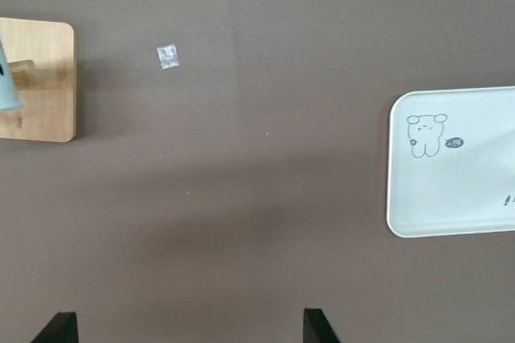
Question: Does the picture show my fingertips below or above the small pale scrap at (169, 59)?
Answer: Below

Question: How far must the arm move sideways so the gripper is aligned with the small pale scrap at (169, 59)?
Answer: Left: 2.2 inches

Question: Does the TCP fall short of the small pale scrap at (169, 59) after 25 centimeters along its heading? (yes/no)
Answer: Yes

